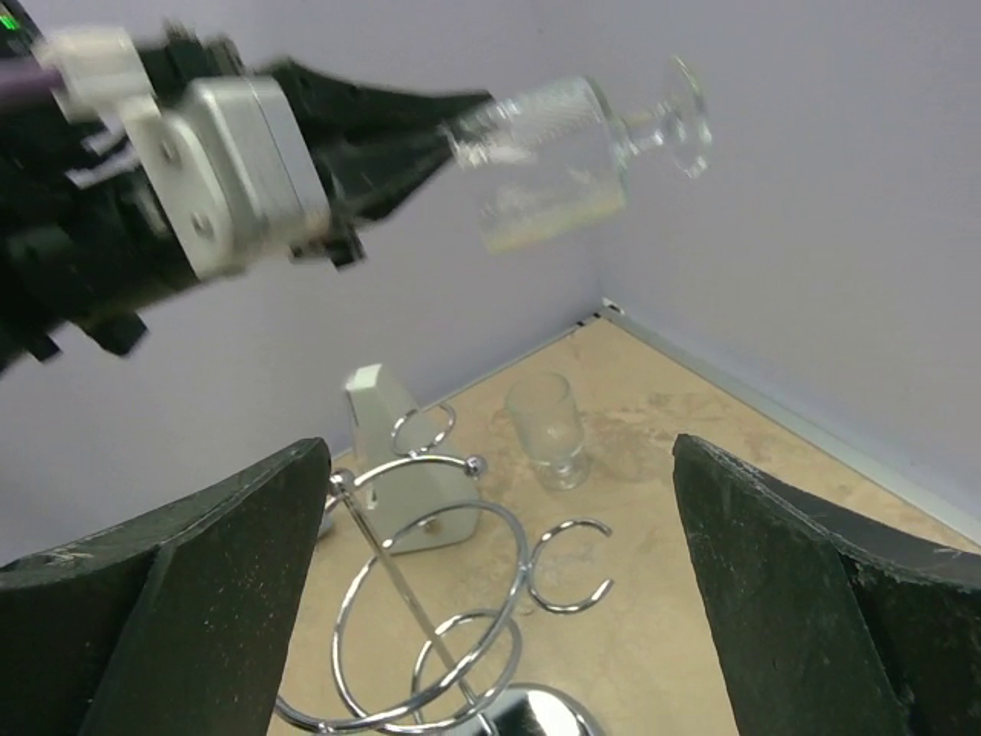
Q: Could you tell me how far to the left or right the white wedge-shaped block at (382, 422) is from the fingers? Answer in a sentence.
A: Measured left/right from the fingertips, the white wedge-shaped block at (382, 422) sits 110 millimeters left.
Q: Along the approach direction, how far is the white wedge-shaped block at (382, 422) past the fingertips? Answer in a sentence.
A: Measured along the approach axis, the fingertips are short of the white wedge-shaped block at (382, 422) by 243 millimeters.
